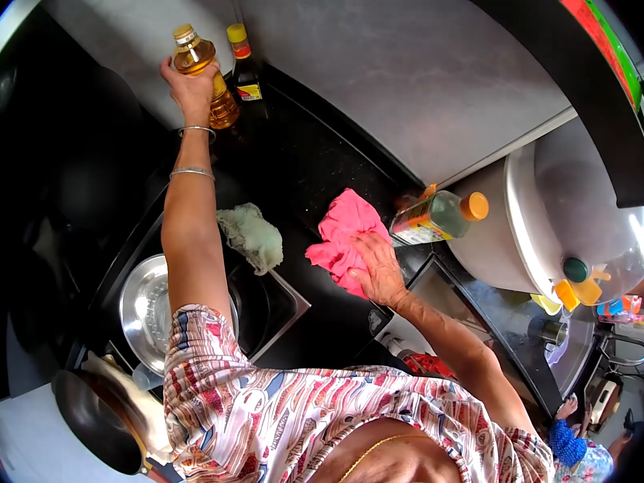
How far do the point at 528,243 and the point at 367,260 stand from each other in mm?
264

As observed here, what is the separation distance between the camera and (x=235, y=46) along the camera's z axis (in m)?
0.321

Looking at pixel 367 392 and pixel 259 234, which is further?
pixel 259 234

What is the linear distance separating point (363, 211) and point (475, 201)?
0.239 meters

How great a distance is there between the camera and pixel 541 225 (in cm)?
22.7

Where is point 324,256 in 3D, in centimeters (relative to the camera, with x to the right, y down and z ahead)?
(0.5, 2.6, 43.9)

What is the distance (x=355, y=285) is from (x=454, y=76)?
0.357m

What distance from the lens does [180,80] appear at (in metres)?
0.274

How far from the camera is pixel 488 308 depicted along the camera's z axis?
1.578ft

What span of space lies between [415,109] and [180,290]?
37.1 centimetres

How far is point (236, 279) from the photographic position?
46.2cm

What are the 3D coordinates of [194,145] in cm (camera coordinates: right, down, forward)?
(-17.1, -13.0, 28.5)

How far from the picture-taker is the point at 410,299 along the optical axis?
16.36 inches

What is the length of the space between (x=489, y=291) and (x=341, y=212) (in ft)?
1.316

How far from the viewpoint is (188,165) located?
0.905 ft

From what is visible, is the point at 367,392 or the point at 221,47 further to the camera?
the point at 221,47

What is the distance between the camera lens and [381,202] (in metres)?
0.486

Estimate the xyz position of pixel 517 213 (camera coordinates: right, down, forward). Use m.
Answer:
(0.242, -0.034, 0.234)

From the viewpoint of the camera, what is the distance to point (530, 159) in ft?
0.739

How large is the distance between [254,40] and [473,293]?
2.375 feet
